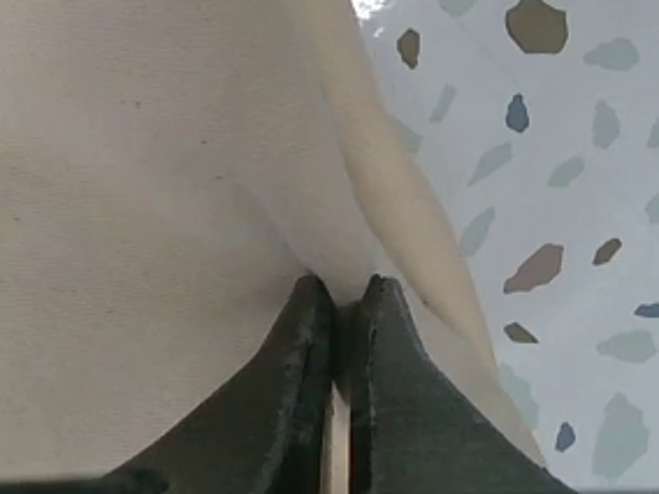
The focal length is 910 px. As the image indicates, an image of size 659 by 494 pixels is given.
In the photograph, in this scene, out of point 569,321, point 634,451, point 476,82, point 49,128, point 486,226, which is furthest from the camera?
point 634,451

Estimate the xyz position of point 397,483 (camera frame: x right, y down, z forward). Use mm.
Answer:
(6, 18, 74)

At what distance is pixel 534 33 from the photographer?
0.755 feet

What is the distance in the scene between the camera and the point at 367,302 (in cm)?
12.9

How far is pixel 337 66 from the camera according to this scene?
0.18m

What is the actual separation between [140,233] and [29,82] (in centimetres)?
3.1

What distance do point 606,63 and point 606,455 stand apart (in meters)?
0.14

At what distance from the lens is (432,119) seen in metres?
0.24

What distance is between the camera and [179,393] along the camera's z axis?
166 mm

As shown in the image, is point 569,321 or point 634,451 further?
point 634,451

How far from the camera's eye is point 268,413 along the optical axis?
92mm

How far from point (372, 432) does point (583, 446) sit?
0.771ft

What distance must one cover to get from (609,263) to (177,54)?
6.68 inches

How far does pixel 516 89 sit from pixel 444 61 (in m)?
0.02

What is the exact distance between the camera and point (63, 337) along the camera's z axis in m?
0.15

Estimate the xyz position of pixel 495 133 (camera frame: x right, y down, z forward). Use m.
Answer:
(0.045, -0.031, 0.242)

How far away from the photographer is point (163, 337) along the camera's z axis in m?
0.16

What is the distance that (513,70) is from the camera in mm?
234

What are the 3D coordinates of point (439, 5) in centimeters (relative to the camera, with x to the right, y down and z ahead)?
(2.8, -6.1, 22.2)

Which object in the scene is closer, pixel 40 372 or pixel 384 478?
pixel 384 478

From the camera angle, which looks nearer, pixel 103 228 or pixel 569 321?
pixel 103 228

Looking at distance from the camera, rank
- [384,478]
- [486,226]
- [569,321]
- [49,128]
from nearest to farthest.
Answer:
[384,478] → [49,128] → [486,226] → [569,321]
